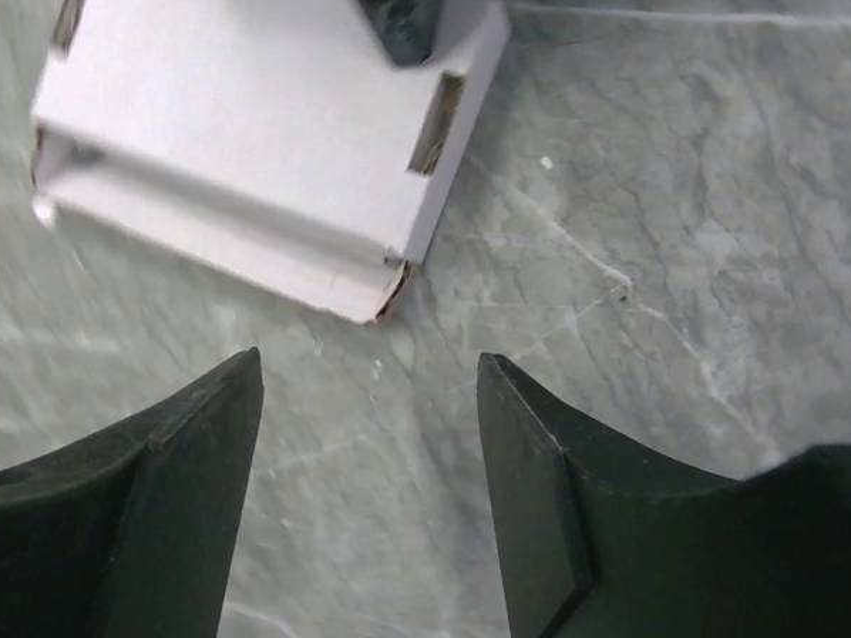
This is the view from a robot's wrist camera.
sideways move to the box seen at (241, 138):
Left: 0.040 meters
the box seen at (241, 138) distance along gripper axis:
0.073 meters
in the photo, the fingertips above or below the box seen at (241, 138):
Below
